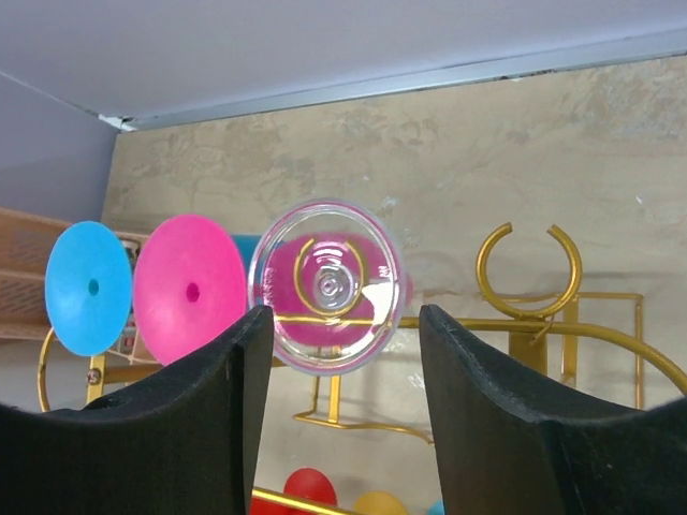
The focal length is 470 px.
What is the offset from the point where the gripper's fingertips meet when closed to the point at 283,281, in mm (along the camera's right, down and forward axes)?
(-25, -8, 41)

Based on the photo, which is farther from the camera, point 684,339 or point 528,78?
point 528,78

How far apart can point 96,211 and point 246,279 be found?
0.770 metres

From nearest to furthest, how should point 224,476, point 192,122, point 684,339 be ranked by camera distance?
point 224,476
point 684,339
point 192,122

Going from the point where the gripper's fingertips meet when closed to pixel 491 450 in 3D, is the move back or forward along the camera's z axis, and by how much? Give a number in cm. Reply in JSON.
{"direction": "back", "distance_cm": 7.7}

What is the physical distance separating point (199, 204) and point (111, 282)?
0.484 metres

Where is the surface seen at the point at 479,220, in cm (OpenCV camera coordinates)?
(14.8, -4.0, 50.7)

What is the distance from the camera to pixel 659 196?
0.429 m

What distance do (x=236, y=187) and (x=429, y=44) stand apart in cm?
33.0

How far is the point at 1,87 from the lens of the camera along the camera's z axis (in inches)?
28.37

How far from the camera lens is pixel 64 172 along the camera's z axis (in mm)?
804

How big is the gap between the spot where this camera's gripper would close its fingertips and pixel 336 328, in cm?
3.3

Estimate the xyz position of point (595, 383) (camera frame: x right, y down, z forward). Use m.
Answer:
(0.236, 0.118, 0.428)

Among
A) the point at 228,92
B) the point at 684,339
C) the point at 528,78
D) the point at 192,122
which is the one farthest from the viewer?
the point at 192,122

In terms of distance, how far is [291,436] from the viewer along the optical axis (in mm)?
572

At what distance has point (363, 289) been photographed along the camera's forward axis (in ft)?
0.582

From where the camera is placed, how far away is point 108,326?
0.810ft

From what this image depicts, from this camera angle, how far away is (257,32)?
537mm

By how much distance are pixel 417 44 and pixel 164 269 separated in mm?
424

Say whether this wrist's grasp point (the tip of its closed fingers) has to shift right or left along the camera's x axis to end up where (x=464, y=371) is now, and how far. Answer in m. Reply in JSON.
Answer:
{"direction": "right", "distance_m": 0.023}

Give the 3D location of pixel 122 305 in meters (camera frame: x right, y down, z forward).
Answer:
(-0.115, 0.025, 0.244)

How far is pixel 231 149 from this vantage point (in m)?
0.705

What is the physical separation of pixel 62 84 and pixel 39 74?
0.033 m

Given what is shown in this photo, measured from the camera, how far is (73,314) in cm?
26.3

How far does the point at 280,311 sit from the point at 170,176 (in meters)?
0.645

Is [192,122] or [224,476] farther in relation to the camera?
[192,122]

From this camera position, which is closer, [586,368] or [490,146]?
[586,368]
